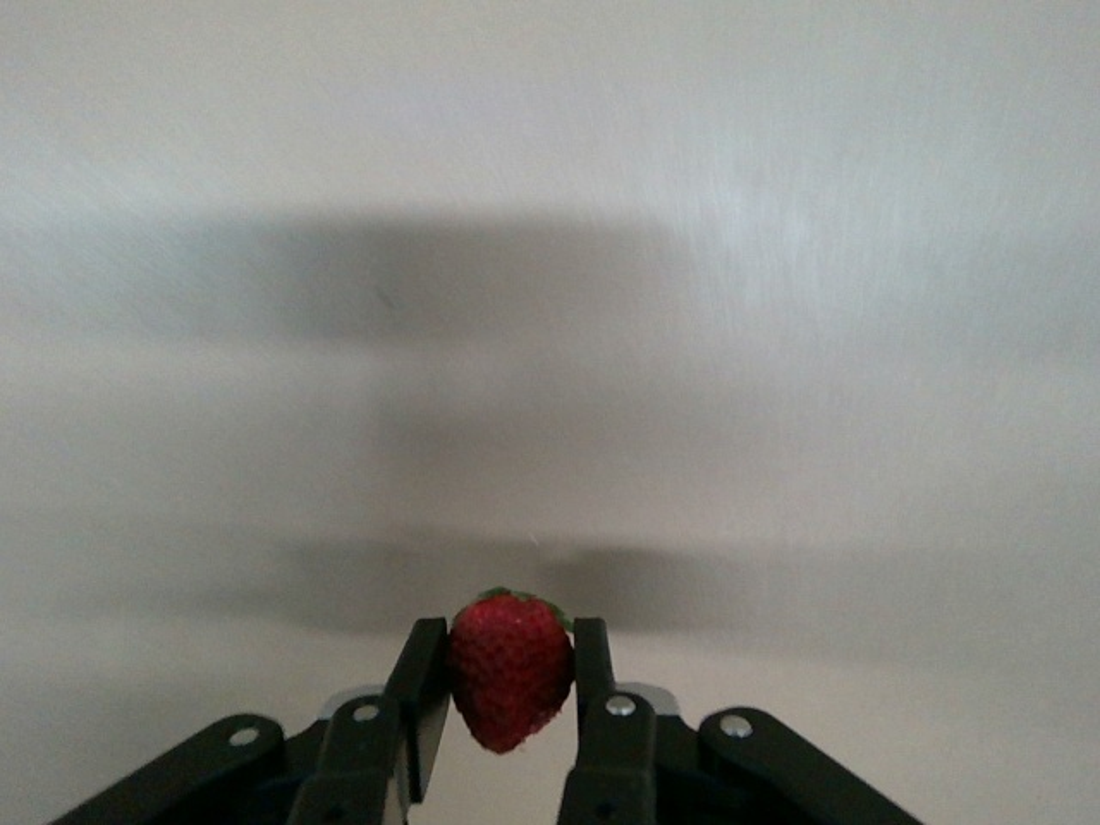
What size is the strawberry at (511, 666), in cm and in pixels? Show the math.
Real size ≈ 3.3 cm
Edges: (499, 588), (523, 739)
Size in the image = √((523 − 499)² + (739 − 588)²) = 153 px
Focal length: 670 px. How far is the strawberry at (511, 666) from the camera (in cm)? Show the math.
Depth = focal length × real size / size in the image = 670 × 3.3 / 153 = 14.5 cm
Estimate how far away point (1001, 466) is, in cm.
17.6
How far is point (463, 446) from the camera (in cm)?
18.3
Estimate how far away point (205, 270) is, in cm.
17.6
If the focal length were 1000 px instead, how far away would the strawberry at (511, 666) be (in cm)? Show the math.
Depth = focal length × real size / size in the image = 1000 × 3.3 / 153 = 21.6 cm
